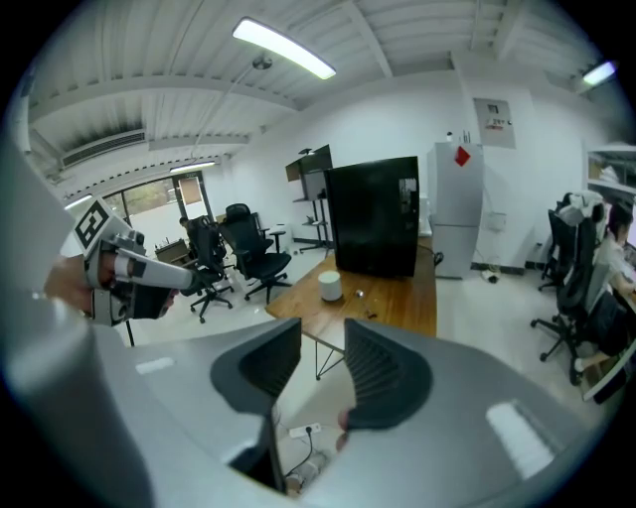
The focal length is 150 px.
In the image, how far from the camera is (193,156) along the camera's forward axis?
3.021 meters

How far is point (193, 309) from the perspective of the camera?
157.7 centimetres

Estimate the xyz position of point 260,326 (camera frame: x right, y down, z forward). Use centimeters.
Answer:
(-3.8, 5.1, 8.6)

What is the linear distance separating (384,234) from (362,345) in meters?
0.536

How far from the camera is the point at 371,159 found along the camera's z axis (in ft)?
6.102

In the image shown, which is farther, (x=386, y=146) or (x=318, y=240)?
(x=318, y=240)

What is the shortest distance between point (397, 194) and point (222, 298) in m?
2.301

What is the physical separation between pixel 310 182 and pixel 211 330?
2.509 metres

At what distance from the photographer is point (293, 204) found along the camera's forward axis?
311.4cm

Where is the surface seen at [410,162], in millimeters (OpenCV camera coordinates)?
(298, -282, 405)

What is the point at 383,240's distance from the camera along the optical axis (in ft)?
1.880

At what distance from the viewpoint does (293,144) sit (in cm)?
255.7

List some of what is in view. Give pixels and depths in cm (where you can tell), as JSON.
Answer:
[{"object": "container", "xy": [331, 286], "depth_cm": 52.7}, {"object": "power strip", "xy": [298, 434]}]

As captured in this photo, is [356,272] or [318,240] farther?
[318,240]

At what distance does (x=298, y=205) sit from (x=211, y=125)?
2.572 m

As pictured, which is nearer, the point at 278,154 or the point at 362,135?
the point at 362,135

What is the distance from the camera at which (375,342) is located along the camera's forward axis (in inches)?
2.98

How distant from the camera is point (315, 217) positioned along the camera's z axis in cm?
272.0
